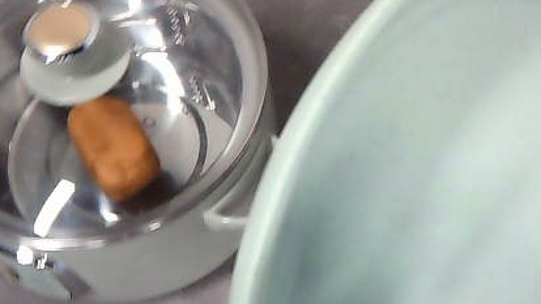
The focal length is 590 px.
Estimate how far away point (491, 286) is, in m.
0.181
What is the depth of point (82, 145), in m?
0.428
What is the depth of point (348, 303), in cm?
15.3
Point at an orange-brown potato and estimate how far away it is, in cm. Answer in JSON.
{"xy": [118, 153], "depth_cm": 41.8}
